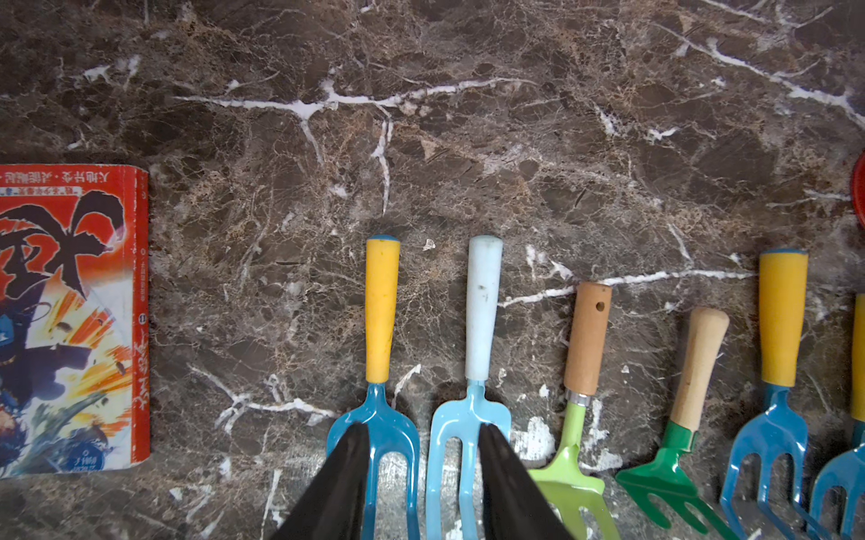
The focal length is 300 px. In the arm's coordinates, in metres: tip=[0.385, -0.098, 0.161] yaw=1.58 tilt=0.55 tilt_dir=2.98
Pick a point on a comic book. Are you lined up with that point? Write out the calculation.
Comic book: pixel (73, 210)
Going straight down, the gripper lands at: (404, 351)
Gap right in the picture ≈ -0.236 m
Gap up in the picture ≈ 0.101 m
Picture right, in the arm's axes = (cos(yaw), sin(yaw)) = (cos(1.58), sin(1.58)) = (-0.009, 1.000)
Picture up, in the arm's axes = (-sin(yaw), cos(yaw)) = (-1.000, -0.009)
Move = gap right × picture right + gap up × picture up = -0.236 × (-0.009, 1.000) + 0.101 × (-1.000, -0.009) = (-0.099, -0.237) m
New position = tip + move = (0.385, -0.098) + (-0.099, -0.237) = (0.286, -0.335) m
Distance to move = √((-0.099)² + (-0.237)²) = 0.257 m
Lined up (within 0.02 m)? 0.257 ≥ 0.02, so no
